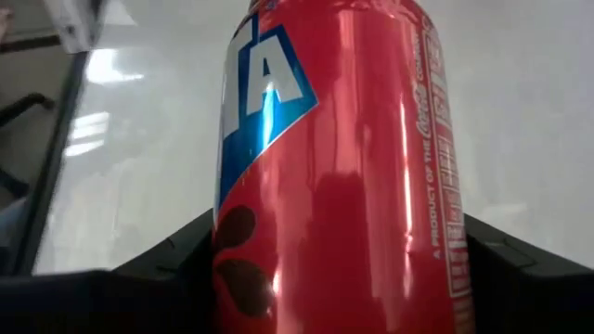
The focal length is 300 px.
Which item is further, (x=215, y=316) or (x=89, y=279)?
(x=215, y=316)

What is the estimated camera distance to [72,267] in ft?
0.597

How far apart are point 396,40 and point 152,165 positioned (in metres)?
0.180

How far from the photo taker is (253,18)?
0.077 meters

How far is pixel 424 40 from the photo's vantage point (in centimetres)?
7.5

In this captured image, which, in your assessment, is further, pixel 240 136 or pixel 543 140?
pixel 543 140

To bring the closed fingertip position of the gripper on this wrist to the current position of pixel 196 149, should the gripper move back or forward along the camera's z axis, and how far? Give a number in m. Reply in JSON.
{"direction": "forward", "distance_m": 0.091}

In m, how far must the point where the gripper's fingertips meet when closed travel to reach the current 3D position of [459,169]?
0.105

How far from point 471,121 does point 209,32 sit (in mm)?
201

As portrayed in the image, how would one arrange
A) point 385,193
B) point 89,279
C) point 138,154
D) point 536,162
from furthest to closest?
point 138,154 → point 536,162 → point 385,193 → point 89,279

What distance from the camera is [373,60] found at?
0.219 feet

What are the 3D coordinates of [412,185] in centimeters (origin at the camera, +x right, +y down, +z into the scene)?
(2.4, 0.4, 6.2)

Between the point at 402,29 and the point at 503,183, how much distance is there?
0.446ft

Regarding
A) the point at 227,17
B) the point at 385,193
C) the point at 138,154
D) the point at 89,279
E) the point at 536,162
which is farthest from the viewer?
the point at 227,17

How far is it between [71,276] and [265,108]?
0.046m

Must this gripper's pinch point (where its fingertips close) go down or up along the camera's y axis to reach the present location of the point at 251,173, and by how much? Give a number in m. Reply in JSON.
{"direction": "up", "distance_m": 0.017}

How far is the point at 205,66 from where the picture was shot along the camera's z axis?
226mm

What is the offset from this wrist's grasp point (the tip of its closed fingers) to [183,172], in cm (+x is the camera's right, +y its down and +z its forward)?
(-8.4, -1.5, 8.6)

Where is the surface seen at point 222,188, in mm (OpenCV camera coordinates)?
(-18, 5, 72)

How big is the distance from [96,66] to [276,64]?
242 mm

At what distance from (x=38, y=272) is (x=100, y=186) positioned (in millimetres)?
61

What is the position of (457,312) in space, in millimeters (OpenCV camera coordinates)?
(32, 29, 60)

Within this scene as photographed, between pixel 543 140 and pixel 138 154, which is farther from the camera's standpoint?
pixel 138 154

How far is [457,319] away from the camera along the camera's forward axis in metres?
0.060

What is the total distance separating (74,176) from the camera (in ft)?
0.676

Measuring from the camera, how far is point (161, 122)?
0.699 ft

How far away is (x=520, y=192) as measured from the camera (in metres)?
0.162
